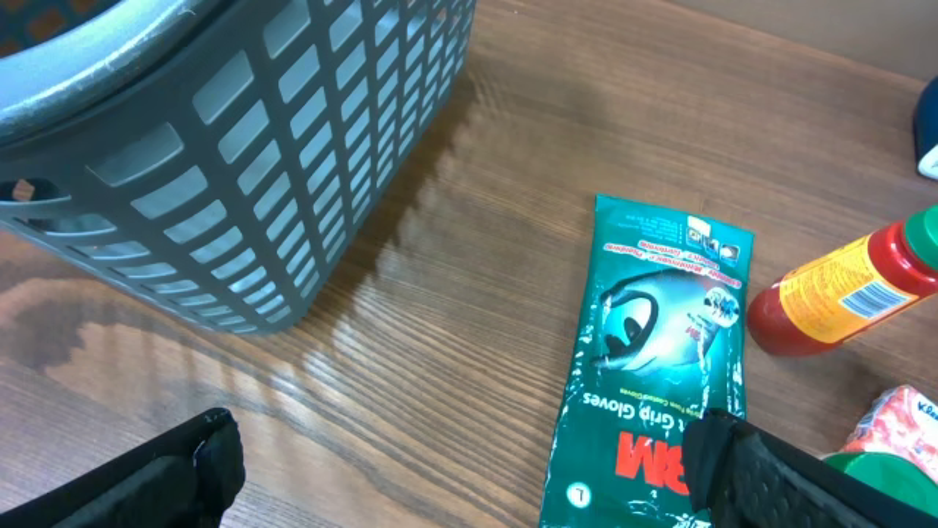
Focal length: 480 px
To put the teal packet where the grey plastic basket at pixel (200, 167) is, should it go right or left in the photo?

left

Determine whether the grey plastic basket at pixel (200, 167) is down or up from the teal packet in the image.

up

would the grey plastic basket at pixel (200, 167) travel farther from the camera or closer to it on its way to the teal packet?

farther

